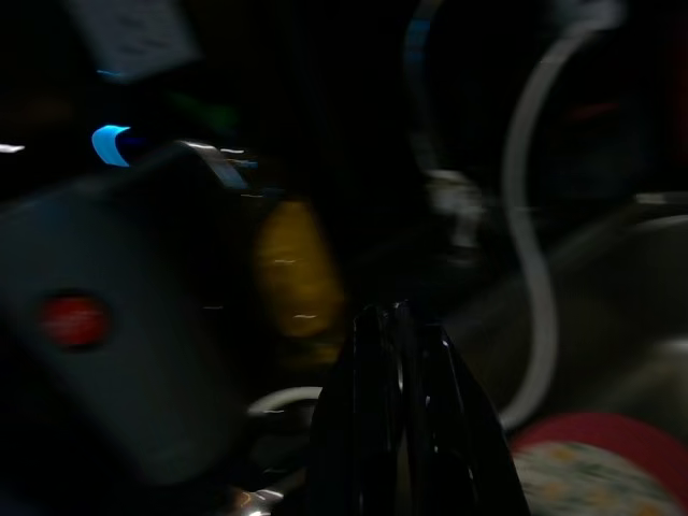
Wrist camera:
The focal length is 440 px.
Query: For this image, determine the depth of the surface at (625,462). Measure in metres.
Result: 0.362
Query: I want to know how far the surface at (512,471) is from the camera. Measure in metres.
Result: 0.066
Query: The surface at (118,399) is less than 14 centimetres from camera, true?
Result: no
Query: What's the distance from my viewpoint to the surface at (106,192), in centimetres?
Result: 28.0
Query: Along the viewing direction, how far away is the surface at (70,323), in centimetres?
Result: 28.4
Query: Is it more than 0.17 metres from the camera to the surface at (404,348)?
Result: no
